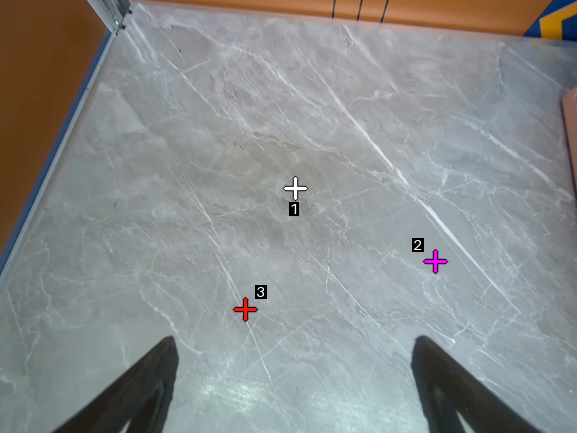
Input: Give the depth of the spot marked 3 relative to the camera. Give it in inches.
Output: 9.2 inches.
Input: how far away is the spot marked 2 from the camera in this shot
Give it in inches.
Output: 9.3 inches.
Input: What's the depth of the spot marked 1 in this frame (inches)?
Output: 10.5 inches.
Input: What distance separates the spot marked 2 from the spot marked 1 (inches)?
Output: 6.3 inches.
